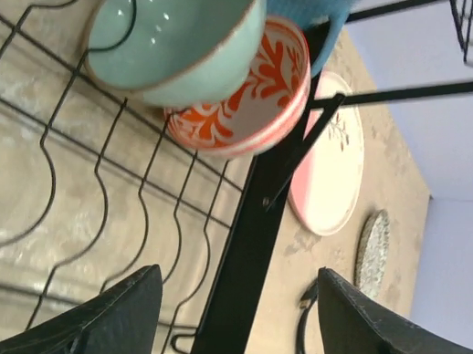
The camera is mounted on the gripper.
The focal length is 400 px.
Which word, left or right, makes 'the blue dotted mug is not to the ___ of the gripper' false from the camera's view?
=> Right.
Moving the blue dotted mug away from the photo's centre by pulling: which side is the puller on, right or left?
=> Right.
